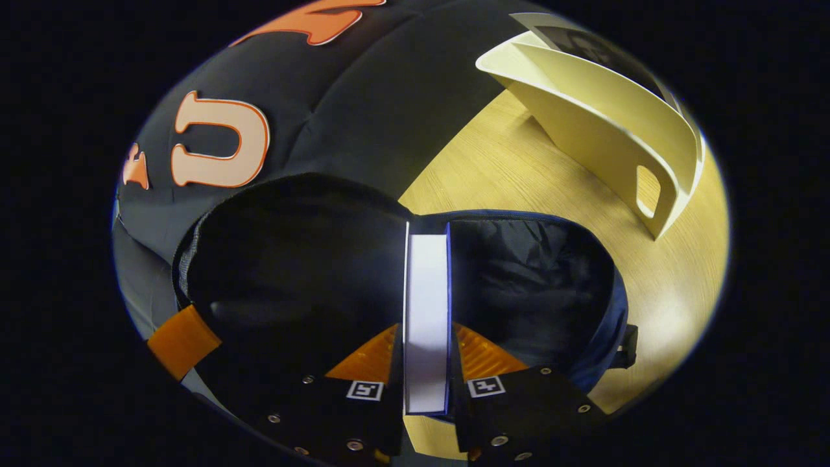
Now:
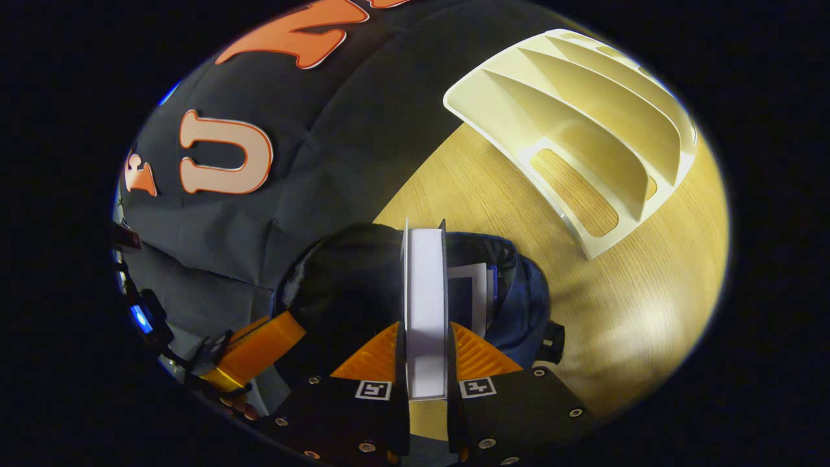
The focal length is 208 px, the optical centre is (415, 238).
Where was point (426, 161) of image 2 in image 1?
[442, 151]
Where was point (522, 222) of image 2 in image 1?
[570, 204]
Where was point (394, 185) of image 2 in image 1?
[406, 178]
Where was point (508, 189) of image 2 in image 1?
[546, 170]
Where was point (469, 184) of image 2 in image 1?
[498, 169]
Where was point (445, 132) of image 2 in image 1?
[462, 119]
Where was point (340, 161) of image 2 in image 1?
[346, 148]
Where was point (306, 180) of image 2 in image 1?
[306, 170]
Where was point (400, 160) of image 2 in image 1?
[413, 149]
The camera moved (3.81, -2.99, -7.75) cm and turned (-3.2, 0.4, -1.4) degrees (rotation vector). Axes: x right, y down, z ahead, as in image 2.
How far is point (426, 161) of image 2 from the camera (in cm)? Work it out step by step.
Same point in image 1: (442, 151)
Lens distortion: too large to triangulate
Depth by eye ~ 53.7 cm
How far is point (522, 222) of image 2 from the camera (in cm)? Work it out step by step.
Same point in image 1: (570, 204)
Lens distortion: too large to triangulate
Depth by eye ~ 29.3 cm
